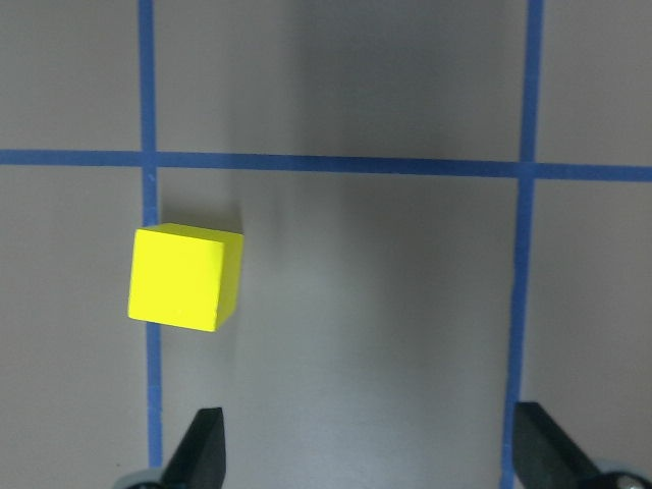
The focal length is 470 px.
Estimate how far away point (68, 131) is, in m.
0.30
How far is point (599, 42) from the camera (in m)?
0.29
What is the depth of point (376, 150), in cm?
29.7
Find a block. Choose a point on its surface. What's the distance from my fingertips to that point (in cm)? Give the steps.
Where the fingertips would meet: pixel (365, 415), depth ≈ 16.0 cm
Block: pixel (186, 265), depth ≈ 25.6 cm
Forward = object depth - fingertip depth = 25.6 - 16.0 = 9.6 cm
Right of the fingertips ≈ -8.9 cm
Down from the fingertips ≈ -4.7 cm
Straight-line distance = √(forward² + right² + down²) = √(9.6² + (-8.9)² + (-4.7)²) = 13.9 cm
